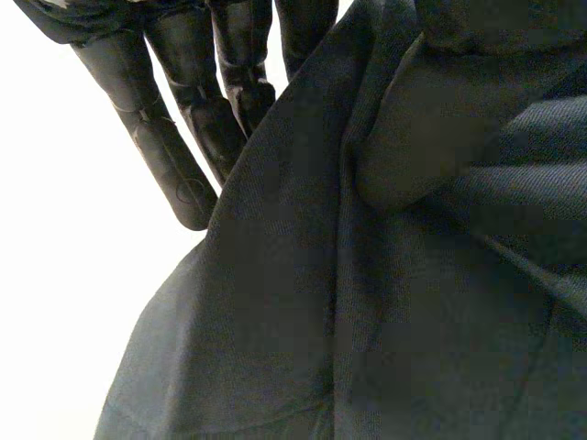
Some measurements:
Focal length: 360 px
* **pixel (x=17, y=223) distance from viewpoint:** 53.7 cm
* **pixel (x=107, y=214) distance from viewpoint:** 58.7 cm
* **pixel (x=21, y=82) distance from viewpoint:** 59.1 cm
* **pixel (x=58, y=151) distance from viewpoint:** 58.5 cm
